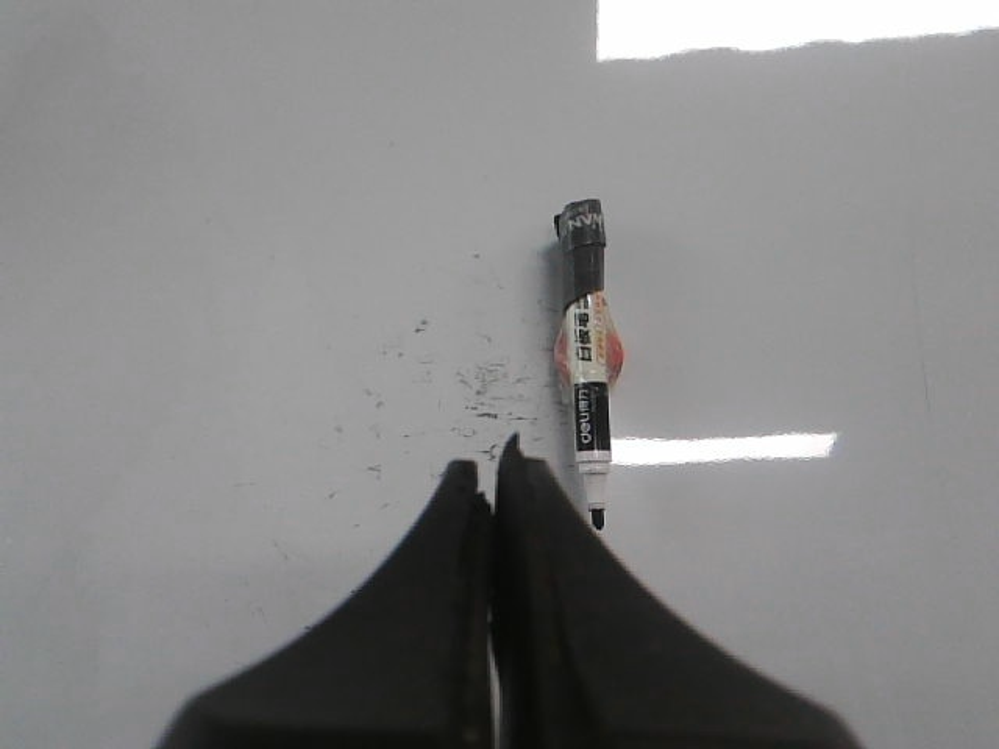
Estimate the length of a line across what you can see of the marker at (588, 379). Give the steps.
Real size ≈ 12.9 cm
Endpoints: (588, 200), (588, 509)
Size in the image = 509 − 200 = 309 px
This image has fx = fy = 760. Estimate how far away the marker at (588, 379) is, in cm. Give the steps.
Depth = focal length × real size ÷ size in the image = 760 × 12.9 ÷ 309 = 31.7 cm
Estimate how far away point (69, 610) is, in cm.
32.4
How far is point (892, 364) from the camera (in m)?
0.336
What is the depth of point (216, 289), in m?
0.351
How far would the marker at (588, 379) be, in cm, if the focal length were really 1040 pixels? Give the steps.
Depth = focal length × real size ÷ size in the image = 1040 × 12.9 ÷ 309 = 43.4 cm
